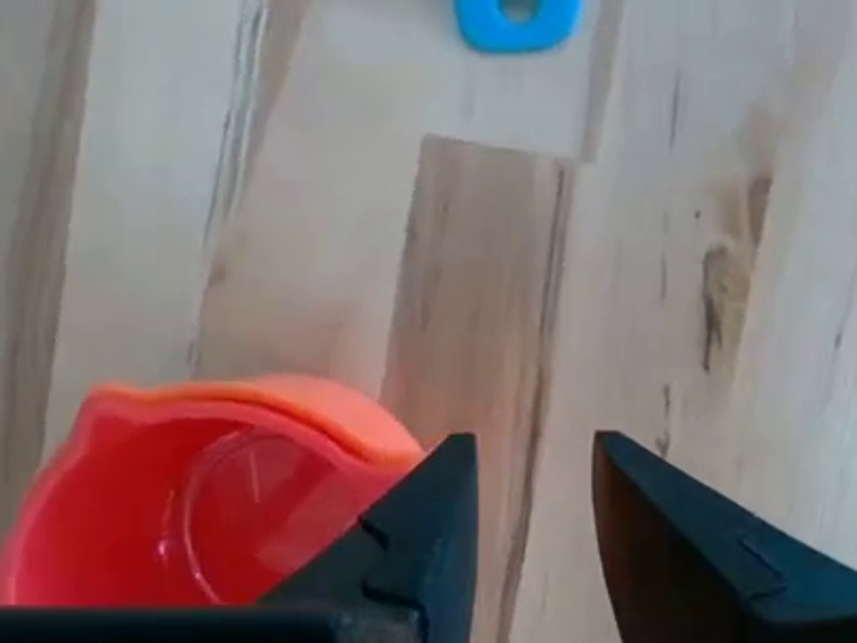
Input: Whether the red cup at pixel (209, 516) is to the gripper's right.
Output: No
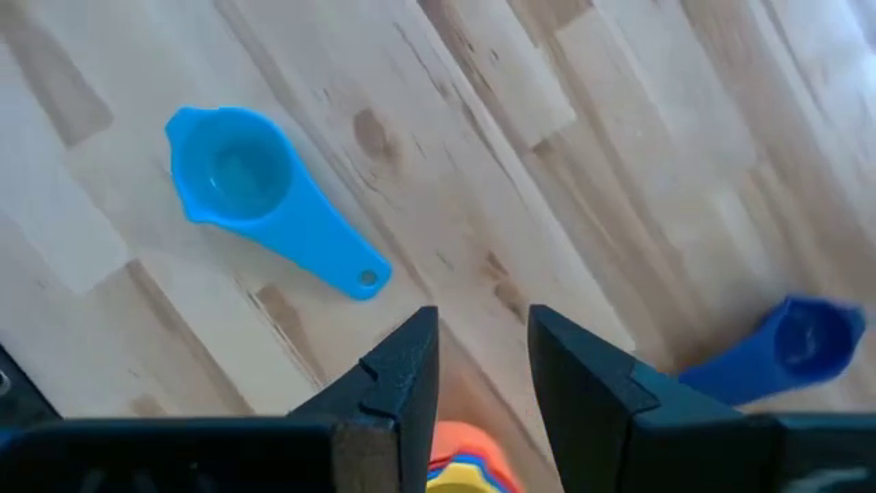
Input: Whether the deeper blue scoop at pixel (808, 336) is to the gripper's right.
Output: Yes
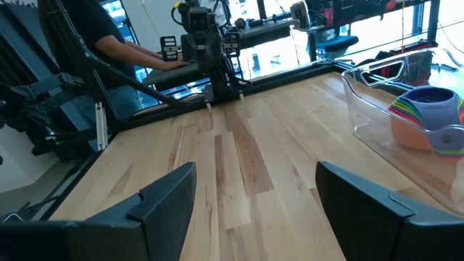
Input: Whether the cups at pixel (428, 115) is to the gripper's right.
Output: Yes
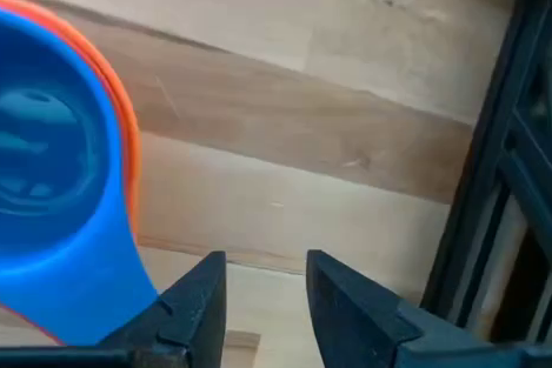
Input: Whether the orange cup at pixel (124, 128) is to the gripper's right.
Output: No
